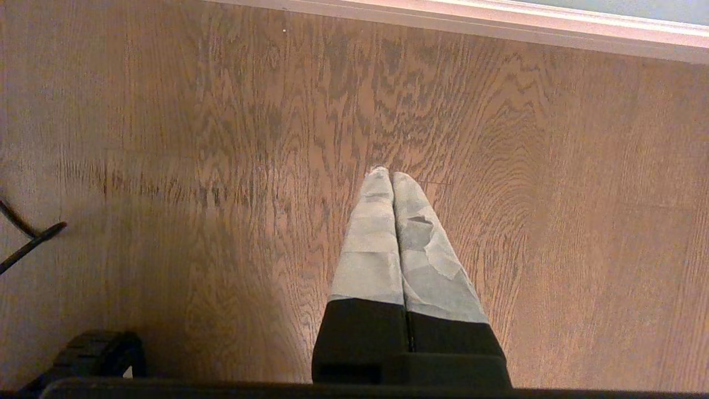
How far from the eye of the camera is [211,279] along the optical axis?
22.17 inches

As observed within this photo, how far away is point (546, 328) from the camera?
0.606m

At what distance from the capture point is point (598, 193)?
57.5 centimetres

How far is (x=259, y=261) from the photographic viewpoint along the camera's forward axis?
562 mm

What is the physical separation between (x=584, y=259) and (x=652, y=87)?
29.4 centimetres

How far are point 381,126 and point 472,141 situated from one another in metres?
0.144

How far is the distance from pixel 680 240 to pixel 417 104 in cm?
51.3

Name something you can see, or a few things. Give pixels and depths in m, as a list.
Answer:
- wooden floor [221, 138]: 0.534 m
- pale strip [499, 22]: 0.510 m

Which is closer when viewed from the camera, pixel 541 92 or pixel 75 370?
pixel 75 370

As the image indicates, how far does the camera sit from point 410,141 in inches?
21.49

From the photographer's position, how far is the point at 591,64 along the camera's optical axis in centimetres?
54.2

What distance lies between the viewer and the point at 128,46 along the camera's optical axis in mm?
511

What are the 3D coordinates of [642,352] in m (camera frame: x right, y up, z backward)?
(0.515, -0.268, -0.625)

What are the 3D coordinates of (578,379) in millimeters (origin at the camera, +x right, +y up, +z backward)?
(399, -318, -626)

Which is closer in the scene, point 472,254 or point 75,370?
point 75,370

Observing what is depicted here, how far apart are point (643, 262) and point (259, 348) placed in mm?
667

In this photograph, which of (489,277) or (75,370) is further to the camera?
(489,277)

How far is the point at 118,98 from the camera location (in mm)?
520
